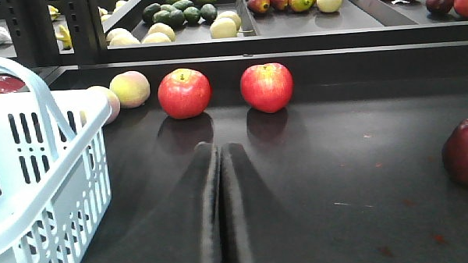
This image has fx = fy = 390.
How far left/right must the TCP travel to sit in line with the basket at [40, 190]? (Unit: inches) Format: JSON Positive means right. Answer: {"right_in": -5.7}
How far does the arm still need to advance before the fingertips are even with the basket at [40, 190]? (Unit: inches) Format: JSON Answer: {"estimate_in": 6.6}
